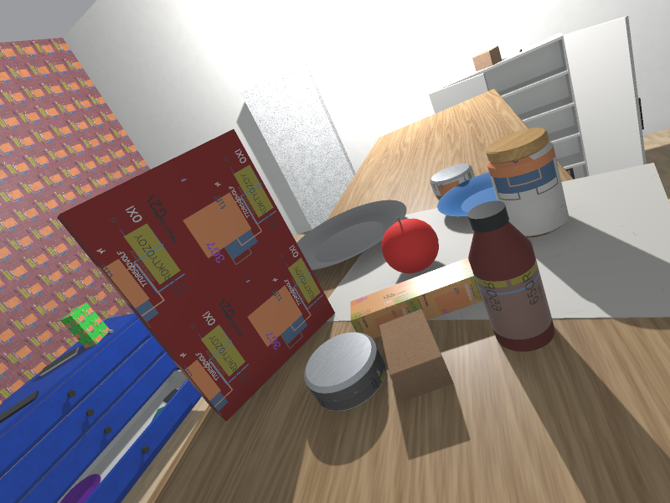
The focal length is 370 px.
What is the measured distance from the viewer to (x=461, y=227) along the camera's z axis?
593 mm

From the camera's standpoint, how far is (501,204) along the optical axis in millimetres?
301

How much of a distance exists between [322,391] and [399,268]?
21.8 centimetres

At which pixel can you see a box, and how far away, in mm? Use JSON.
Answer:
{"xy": [414, 356], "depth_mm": 342}

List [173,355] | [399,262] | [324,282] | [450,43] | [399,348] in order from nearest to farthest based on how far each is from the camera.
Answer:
[399,348]
[173,355]
[399,262]
[324,282]
[450,43]

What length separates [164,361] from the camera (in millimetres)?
1773

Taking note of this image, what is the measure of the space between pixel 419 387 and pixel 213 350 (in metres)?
0.234

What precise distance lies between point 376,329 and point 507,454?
0.648 ft

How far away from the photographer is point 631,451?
235 millimetres

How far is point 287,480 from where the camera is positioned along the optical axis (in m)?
0.329

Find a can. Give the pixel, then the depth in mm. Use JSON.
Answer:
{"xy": [345, 371], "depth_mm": 366}

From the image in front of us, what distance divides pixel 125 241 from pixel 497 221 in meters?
0.347

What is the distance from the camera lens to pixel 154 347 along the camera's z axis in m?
1.746

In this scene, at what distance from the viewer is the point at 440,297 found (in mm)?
419

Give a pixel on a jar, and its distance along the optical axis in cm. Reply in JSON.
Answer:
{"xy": [528, 181], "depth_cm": 44.3}

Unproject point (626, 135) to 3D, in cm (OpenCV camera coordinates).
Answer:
(128.6, -51.1, 161.6)

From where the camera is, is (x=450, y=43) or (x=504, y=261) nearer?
(x=504, y=261)

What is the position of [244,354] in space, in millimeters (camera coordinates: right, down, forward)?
(-111, 125, 447)

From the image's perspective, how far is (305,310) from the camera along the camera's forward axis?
0.504 m

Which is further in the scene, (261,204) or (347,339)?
(261,204)
